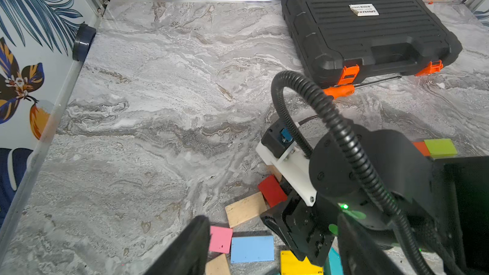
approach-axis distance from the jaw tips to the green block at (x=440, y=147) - 10 in
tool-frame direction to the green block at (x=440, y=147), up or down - down
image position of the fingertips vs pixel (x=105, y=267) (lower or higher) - higher
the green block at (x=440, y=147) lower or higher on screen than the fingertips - higher
